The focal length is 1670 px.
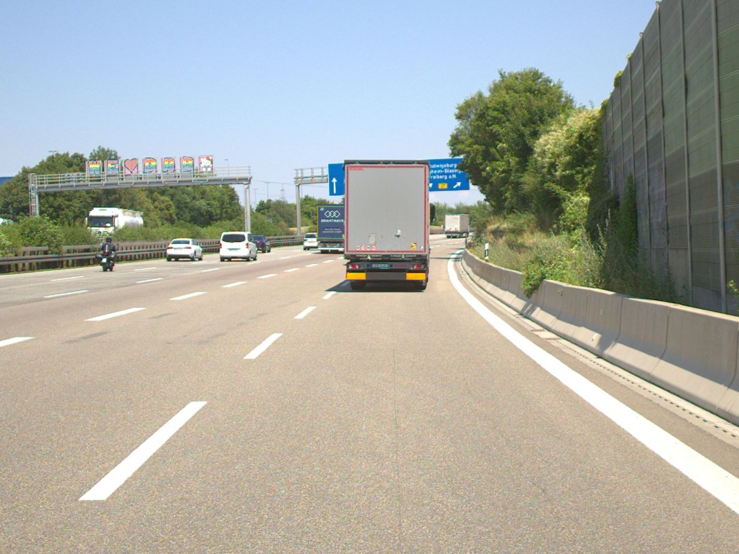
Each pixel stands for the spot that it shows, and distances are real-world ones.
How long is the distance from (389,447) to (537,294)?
2521 cm

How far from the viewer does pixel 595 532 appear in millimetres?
8751

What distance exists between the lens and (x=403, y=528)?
891cm

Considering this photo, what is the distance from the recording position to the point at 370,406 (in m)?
15.4

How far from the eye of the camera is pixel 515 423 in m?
14.0

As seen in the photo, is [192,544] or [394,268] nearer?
[192,544]

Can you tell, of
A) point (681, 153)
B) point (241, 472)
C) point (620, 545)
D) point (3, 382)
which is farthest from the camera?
point (681, 153)

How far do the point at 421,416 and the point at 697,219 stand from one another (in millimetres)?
11246

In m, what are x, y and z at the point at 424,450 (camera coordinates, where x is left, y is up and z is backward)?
(-0.40, -1.27, -12.25)

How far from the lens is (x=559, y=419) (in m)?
14.4

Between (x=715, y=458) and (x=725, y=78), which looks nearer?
(x=715, y=458)

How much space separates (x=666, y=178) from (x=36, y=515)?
22977 millimetres

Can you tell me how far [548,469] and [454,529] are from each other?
2.39 meters

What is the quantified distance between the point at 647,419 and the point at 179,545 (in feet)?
22.3

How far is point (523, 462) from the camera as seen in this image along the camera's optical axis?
11.6 metres

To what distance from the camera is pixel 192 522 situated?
9050 mm

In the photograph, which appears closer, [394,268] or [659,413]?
[659,413]

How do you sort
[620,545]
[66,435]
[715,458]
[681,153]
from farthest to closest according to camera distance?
[681,153] > [66,435] > [715,458] > [620,545]

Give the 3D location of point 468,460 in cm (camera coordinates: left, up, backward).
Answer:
(-70, -128, -1164)

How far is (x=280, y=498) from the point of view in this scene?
9.96 m

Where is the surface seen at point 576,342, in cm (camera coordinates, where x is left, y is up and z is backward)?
(-316, -99, -2538)

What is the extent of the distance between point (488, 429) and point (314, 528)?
16.1 feet

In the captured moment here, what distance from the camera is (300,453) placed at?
12.1 metres
